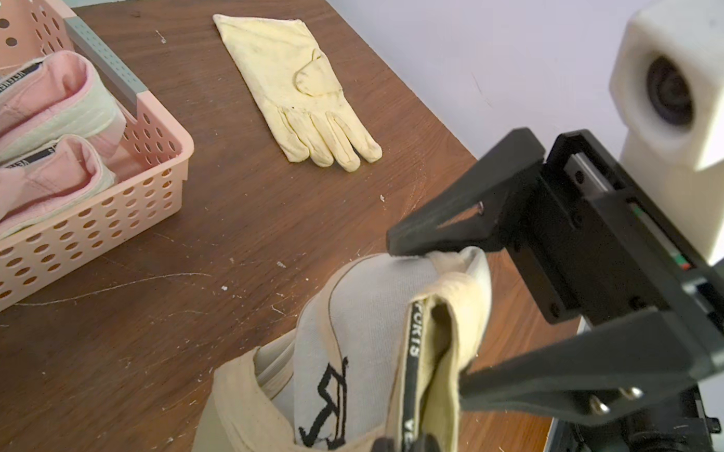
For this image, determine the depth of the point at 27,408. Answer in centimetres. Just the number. 25.2
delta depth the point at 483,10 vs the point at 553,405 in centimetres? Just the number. 41.0
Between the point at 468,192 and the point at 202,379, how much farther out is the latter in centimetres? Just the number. 15.1
